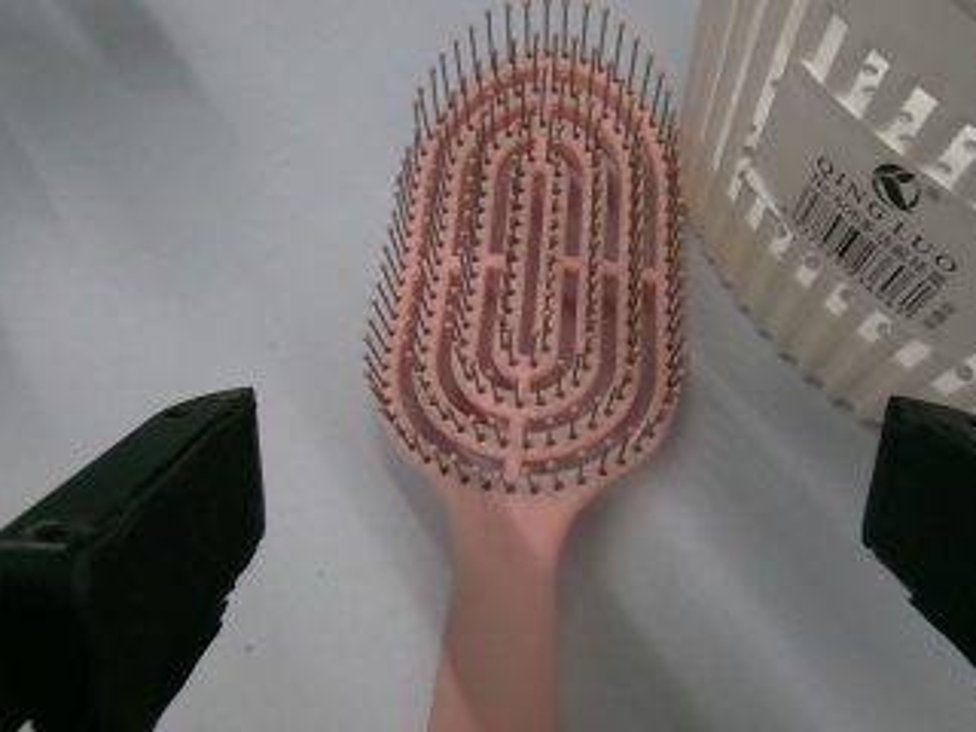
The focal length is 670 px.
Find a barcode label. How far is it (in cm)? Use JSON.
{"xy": [879, 266], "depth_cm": 10.9}
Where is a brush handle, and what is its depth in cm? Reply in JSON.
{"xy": [498, 678], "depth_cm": 11.7}
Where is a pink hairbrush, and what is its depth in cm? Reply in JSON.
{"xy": [526, 343], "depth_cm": 15.2}
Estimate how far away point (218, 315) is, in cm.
17.7
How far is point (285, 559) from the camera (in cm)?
15.2
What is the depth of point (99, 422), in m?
0.169
